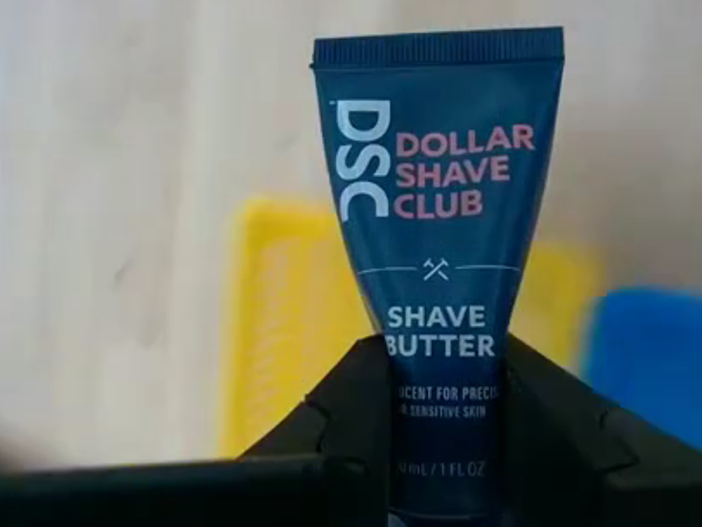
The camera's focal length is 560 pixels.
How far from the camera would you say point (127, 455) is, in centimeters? 31.4 cm or so.
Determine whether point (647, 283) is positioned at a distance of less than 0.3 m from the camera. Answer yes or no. Yes
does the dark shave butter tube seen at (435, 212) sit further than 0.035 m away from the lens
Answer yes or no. Yes
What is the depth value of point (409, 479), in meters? Looks like 0.085 m.
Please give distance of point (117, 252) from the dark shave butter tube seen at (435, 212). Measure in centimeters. About 24.6 cm.
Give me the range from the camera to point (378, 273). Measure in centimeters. Somewhere near 8.7 cm.
